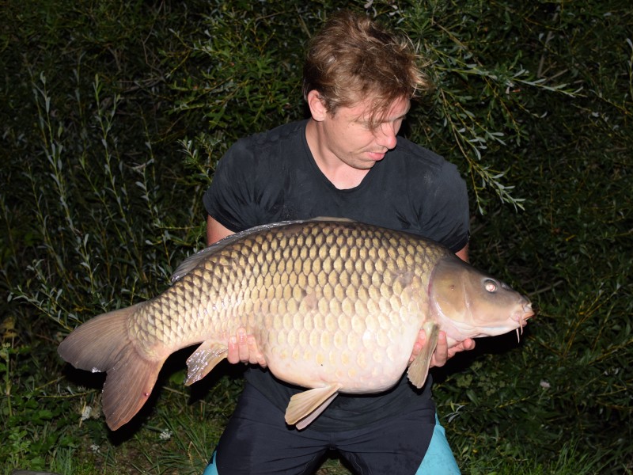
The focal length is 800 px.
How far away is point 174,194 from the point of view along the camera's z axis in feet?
11.8

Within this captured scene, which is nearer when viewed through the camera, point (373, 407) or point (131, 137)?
point (373, 407)

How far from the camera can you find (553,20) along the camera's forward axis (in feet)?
10.4

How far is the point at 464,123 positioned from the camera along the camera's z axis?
298cm

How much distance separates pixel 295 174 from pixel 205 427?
1248 mm

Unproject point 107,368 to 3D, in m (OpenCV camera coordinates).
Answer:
(-0.54, 0.34, 2.08)

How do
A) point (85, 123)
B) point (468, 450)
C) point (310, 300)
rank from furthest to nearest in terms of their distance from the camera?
point (85, 123) > point (468, 450) > point (310, 300)

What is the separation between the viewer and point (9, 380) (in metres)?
3.12

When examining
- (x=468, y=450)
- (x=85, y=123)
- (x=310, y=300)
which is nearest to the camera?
(x=310, y=300)

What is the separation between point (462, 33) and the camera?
3088mm

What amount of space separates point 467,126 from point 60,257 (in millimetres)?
1802

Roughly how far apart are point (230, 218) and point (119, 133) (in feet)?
5.33

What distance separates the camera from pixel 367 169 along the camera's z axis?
2251 mm

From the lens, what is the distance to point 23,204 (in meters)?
3.99

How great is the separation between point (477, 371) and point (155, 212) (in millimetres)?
1413

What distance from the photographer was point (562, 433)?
3037mm

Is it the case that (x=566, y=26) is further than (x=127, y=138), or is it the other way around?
(x=127, y=138)

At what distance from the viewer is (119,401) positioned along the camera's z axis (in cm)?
207

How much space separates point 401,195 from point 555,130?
1334 mm

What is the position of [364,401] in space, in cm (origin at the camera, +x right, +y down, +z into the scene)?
(13, 46, 224)

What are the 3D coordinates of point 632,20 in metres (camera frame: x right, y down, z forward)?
(1.24, -0.85, 3.15)

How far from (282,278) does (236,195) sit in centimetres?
48

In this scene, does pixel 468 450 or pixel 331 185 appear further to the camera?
pixel 468 450
